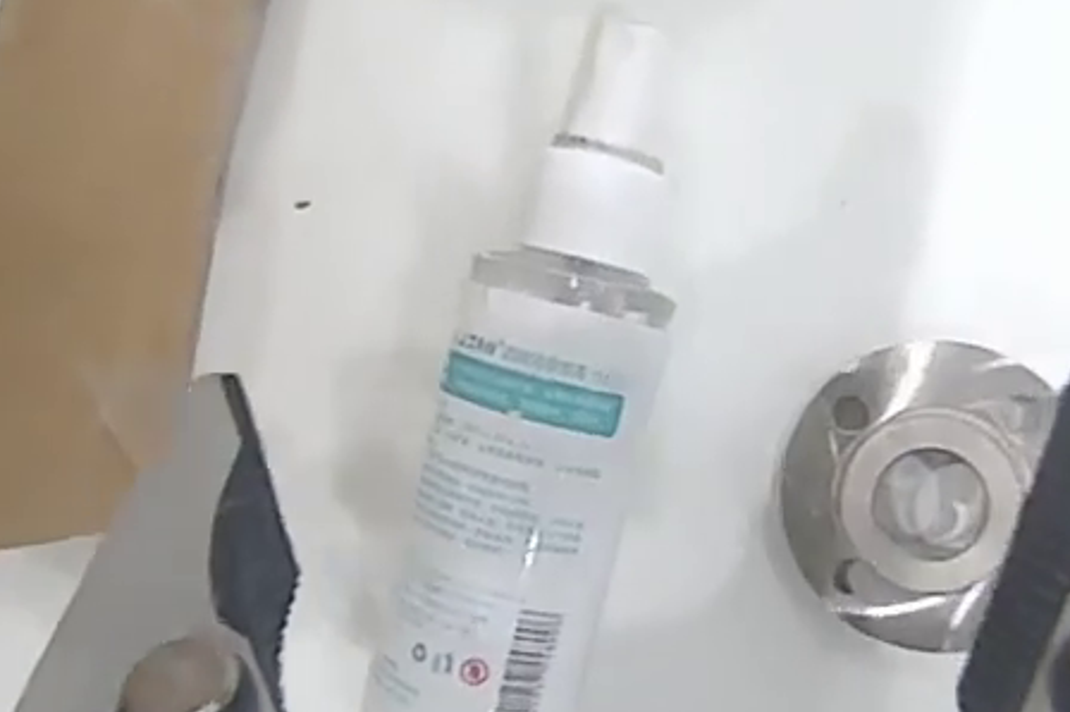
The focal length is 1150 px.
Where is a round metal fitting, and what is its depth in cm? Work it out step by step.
Location: (913, 452)
Edge pixels: (848, 622), (954, 343)
Apparent size = √((954 - 848)² + (622 - 343)²) = 298 px
Real size ≈ 5.3 cm
Depth = focal length · real size / apparent size = 1150 · 5.3 / 298 = 20.5 cm
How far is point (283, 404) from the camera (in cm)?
25.3
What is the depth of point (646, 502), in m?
0.228
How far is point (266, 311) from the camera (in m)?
0.254
